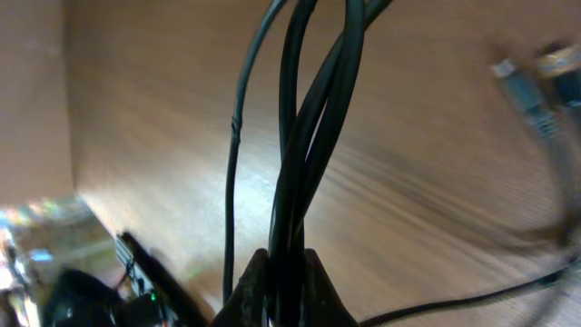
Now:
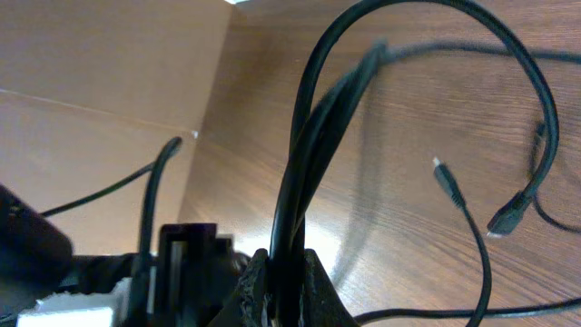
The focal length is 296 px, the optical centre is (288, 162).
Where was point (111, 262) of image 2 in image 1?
moved
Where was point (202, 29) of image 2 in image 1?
out of view
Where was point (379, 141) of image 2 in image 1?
[228, 22]
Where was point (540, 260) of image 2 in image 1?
[406, 162]
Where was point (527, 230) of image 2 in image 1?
[394, 122]
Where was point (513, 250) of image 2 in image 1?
[377, 153]
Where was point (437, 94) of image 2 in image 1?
out of view
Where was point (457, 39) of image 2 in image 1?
out of view
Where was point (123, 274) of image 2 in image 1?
moved
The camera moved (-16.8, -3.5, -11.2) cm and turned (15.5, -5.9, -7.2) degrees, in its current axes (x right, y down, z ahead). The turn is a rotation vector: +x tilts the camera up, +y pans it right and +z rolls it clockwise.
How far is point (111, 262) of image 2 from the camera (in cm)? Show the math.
Match in image 1: it moved, so can't triangulate
Depth ≈ 19.7 cm
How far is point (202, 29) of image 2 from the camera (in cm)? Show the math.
Match in image 1: out of view, so can't triangulate
Depth ≈ 86.5 cm
